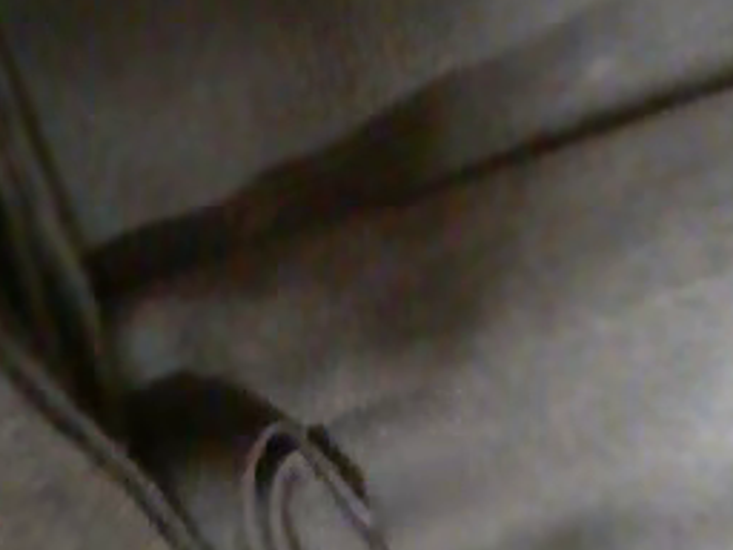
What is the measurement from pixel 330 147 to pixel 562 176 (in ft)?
0.090

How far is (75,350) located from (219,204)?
2.7 centimetres

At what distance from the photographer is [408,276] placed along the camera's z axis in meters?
0.115

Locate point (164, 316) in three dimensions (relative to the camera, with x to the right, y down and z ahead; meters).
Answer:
(-0.026, 0.005, 0.117)

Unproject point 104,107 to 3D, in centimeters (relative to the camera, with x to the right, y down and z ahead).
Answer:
(-3.1, -1.9, 10.8)

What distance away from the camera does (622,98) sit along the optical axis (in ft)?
0.365

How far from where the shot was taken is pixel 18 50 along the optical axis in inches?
4.11

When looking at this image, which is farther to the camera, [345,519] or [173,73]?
[345,519]

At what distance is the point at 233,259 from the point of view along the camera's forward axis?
4.59 inches

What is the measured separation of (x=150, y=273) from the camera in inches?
4.56

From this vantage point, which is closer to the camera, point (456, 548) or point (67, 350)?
point (67, 350)

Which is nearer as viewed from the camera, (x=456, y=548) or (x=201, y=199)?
(x=201, y=199)

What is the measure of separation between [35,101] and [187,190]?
0.066 ft

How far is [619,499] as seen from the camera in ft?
0.437

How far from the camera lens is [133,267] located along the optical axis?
11.6 centimetres

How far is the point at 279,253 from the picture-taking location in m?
0.116

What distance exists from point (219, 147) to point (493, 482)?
60 mm

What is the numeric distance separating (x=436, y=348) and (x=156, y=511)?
44 millimetres

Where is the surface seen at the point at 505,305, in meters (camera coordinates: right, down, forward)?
(0.017, 0.004, 0.116)

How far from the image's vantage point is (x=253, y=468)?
0.399ft

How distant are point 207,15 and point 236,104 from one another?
0.40 inches
